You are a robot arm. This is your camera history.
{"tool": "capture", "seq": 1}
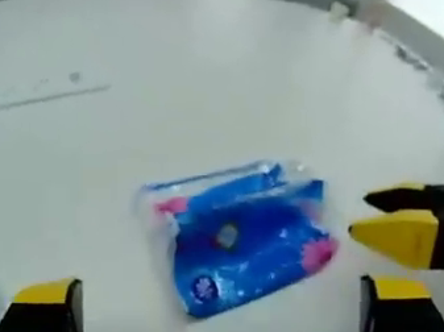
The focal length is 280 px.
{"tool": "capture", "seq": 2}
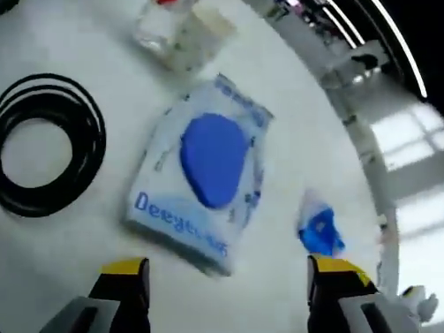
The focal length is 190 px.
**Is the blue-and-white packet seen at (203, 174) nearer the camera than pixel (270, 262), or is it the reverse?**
the blue-and-white packet seen at (203, 174)

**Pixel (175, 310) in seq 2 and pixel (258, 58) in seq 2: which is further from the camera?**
pixel (258, 58) in seq 2

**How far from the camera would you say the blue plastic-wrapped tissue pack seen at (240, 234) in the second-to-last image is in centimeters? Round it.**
20 cm

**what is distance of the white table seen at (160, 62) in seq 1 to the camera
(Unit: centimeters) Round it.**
37 cm

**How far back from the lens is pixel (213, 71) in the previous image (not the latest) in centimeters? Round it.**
38 cm

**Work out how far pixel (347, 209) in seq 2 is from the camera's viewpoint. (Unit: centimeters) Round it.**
47 cm

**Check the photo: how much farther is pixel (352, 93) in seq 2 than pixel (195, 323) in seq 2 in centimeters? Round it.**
223 cm

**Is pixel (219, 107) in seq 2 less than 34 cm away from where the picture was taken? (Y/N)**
Y

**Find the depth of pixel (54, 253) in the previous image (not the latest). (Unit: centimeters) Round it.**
16 cm

